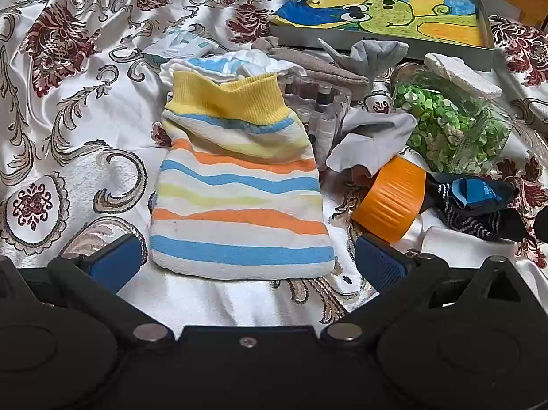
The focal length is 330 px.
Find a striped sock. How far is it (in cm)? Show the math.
Location: (239, 188)
Opposite edges: (160, 169), (319, 183)
Size in pixels = sqrt((319 - 160)^2 + (183 - 169)^2) = 160 px
Actual size ≈ 12.1 cm
Depth = focal length * actual size / size in pixels = 330 * 12.1 / 160 = 25.0 cm
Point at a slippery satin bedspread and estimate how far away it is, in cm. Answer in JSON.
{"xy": [36, 82], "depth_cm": 32.8}
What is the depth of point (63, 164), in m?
0.262
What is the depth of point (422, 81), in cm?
32.9
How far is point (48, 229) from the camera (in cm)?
20.6
